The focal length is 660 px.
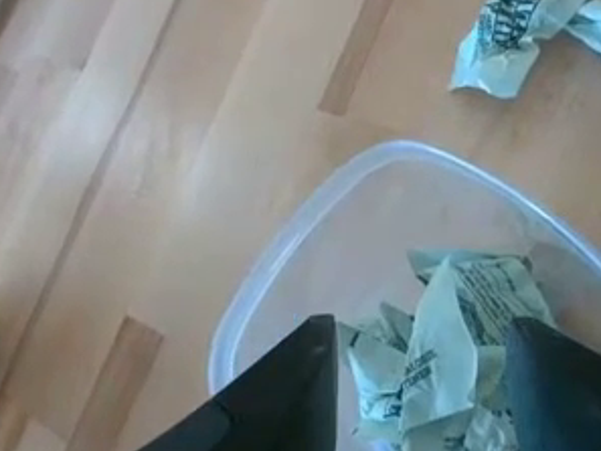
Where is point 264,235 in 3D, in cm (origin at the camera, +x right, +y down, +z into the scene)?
(-1.2, 0.4, 23.2)

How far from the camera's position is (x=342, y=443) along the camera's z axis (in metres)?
0.191

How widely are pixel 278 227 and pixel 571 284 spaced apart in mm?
101

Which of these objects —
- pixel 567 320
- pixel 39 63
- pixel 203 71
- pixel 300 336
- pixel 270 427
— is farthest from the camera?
pixel 39 63

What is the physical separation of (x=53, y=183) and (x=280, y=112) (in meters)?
0.117

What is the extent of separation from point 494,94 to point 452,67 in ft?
0.091

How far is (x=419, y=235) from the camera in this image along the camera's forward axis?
0.653 ft

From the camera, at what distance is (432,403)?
0.469 feet

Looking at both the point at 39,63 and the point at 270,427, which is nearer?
the point at 270,427

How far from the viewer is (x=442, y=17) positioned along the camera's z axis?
0.218m

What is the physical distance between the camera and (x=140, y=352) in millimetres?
247

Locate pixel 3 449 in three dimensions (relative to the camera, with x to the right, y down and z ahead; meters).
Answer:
(-0.117, 0.089, 0.271)

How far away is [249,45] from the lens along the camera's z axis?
0.260 meters

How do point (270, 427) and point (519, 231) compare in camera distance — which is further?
point (519, 231)

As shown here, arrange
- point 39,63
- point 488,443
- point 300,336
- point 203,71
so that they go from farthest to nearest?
point 39,63 > point 203,71 > point 488,443 > point 300,336

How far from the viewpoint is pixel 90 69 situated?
30.7cm

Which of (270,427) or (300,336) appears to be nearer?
(270,427)

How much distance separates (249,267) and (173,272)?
3.5 centimetres

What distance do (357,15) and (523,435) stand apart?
0.586 ft

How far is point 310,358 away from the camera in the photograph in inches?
3.47

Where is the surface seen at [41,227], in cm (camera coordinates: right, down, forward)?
(-11.1, 0.1, 29.5)

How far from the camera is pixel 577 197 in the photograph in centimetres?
17.9

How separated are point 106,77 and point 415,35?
5.81 inches
